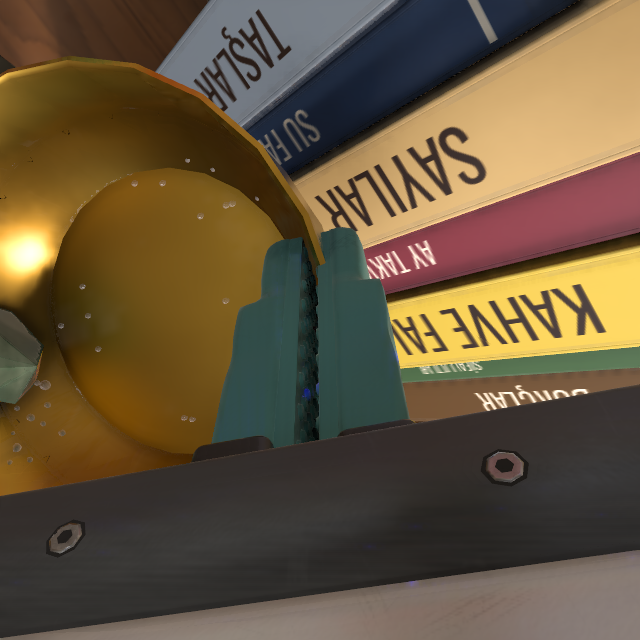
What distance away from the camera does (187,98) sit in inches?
5.29

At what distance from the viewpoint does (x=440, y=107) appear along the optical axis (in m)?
0.176

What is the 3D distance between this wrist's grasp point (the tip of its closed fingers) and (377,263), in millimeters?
104

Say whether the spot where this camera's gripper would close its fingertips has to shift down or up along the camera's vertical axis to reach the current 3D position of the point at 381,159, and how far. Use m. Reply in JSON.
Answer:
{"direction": "up", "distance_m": 0.044}

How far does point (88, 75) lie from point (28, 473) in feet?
0.439

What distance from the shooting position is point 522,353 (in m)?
0.229

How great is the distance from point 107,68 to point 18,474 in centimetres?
13.8

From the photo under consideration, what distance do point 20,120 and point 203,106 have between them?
0.229 feet

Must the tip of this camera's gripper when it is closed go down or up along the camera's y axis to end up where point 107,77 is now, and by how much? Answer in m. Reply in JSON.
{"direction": "up", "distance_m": 0.048}

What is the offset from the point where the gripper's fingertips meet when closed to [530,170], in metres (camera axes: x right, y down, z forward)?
(0.066, -0.031, 0.020)

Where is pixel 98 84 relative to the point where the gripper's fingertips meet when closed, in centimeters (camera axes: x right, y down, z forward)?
(-6.0, -5.0, 0.0)

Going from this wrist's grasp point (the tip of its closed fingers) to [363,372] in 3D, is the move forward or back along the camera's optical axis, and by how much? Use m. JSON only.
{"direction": "back", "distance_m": 0.057}

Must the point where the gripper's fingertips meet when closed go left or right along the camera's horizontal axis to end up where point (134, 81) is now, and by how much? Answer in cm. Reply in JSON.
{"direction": "left", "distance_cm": 4.7}

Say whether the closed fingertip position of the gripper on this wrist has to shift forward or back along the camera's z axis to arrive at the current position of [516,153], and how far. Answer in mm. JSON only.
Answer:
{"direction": "forward", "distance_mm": 19}

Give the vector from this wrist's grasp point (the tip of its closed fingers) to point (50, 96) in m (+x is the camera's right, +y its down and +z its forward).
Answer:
(-0.076, -0.049, 0.006)

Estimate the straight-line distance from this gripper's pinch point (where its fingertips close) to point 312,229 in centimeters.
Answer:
2.2

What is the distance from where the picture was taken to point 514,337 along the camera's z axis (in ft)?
0.740

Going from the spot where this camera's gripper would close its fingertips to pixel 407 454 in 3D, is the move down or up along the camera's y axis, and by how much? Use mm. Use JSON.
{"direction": "down", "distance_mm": 30}

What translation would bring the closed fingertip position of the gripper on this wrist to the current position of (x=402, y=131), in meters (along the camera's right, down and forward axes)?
(0.029, -0.050, 0.038)

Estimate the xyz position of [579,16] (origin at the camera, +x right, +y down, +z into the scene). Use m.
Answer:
(0.065, -0.076, 0.139)
